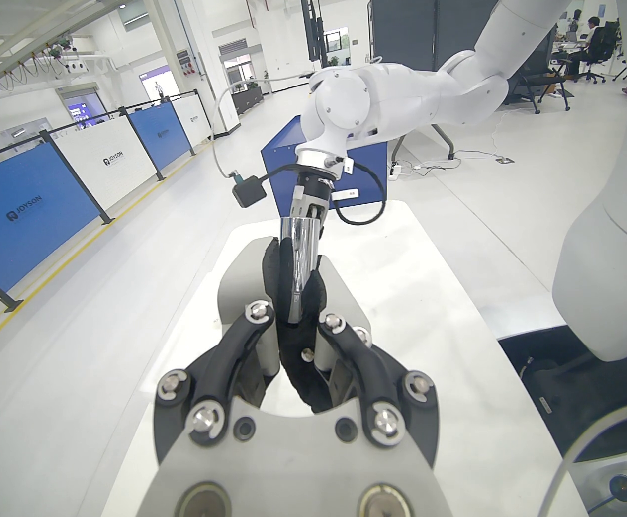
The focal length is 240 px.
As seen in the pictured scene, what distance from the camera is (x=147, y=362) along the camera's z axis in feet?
3.86

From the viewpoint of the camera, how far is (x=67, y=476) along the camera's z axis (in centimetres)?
78.1

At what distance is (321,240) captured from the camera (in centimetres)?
69.1

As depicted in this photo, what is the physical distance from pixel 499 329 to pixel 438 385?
0.47m

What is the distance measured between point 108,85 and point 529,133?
784.7 centimetres

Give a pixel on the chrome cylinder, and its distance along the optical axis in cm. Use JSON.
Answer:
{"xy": [302, 254], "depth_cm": 11.2}

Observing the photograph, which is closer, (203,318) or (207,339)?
(207,339)

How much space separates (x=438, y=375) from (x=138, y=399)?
1.31 meters

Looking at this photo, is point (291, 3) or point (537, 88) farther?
point (291, 3)

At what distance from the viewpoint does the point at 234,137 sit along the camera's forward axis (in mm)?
5336

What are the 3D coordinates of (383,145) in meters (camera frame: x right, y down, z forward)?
(0.213, -0.344, 0.738)

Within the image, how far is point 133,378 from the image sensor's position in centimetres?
111.4

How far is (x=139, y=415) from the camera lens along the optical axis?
96.7 centimetres

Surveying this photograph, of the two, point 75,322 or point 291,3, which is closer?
point 75,322

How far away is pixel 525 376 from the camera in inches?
25.06

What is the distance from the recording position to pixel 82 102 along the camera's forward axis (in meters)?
4.37

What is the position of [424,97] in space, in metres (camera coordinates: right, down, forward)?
(0.171, -0.247, 0.367)

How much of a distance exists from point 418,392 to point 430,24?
4.62m
